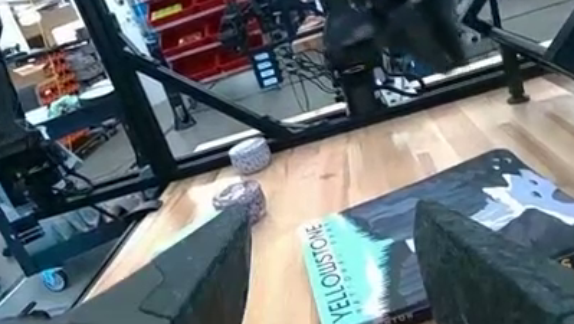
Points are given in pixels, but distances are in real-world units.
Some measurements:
> Between the spot at 216,307 and the spot at 222,108, how far is it?
70.8 cm or so.
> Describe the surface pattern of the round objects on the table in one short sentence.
They have a mottled pattern of light and dark speckles.
> Can you estimate how far the spot at 389,245 is from the spot at 564,293?
About 32.7 cm.
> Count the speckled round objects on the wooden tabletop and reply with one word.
Two
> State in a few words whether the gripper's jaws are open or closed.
Open
